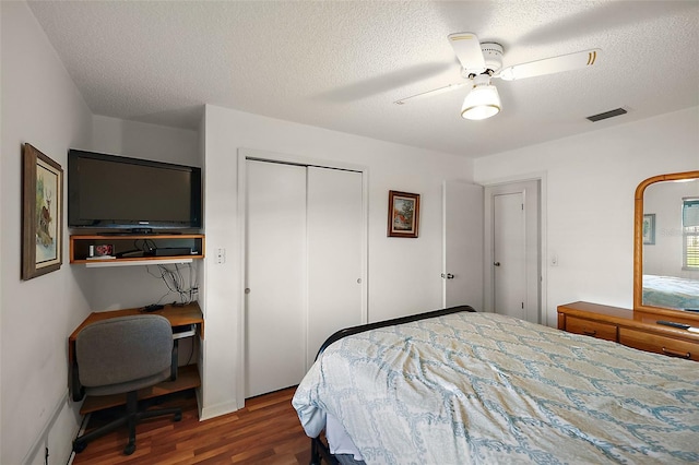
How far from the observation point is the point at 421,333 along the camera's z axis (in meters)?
1.96

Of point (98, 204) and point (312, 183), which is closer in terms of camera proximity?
point (98, 204)

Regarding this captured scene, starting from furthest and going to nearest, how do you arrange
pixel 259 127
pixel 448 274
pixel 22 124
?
pixel 448 274
pixel 259 127
pixel 22 124

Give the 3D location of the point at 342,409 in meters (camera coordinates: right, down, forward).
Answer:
(-0.03, 0.86, 1.48)

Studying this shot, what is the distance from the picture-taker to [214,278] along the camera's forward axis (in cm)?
239

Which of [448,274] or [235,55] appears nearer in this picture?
[235,55]

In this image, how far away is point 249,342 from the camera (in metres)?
2.62

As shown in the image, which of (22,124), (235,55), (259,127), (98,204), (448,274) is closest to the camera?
(22,124)

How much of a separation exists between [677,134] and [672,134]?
0.11ft

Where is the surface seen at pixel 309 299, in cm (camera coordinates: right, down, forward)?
(-38, 63, 289)

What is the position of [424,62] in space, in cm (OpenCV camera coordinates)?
(42, -96, 174)

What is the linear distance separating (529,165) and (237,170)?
3082mm

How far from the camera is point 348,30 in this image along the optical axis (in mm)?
1473

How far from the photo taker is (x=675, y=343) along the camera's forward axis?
84.3 inches

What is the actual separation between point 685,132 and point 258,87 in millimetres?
3267

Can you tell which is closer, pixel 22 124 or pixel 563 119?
pixel 22 124

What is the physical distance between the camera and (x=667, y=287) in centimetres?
247

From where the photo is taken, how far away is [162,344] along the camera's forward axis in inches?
81.3

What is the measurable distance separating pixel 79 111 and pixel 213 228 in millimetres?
1197

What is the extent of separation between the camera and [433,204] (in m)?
3.66

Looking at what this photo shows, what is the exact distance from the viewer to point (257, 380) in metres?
2.66

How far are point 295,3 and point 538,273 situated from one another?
11.4 ft

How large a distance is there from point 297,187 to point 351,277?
1.04 metres
